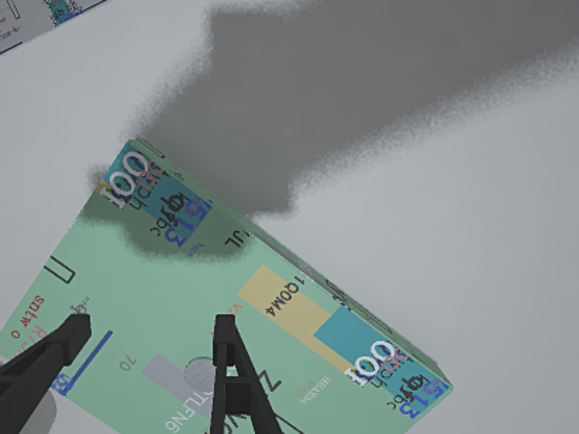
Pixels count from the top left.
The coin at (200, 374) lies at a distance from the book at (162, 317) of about 4 centimetres.
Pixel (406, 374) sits 22 centimetres from the camera.
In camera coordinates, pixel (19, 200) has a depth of 19 centimetres.
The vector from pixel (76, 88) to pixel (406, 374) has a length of 25 centimetres.
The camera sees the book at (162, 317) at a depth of 20 centimetres.
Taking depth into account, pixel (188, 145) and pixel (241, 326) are 11 centimetres apart.
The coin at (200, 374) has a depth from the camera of 20 centimetres.
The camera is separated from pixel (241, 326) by 20 centimetres.
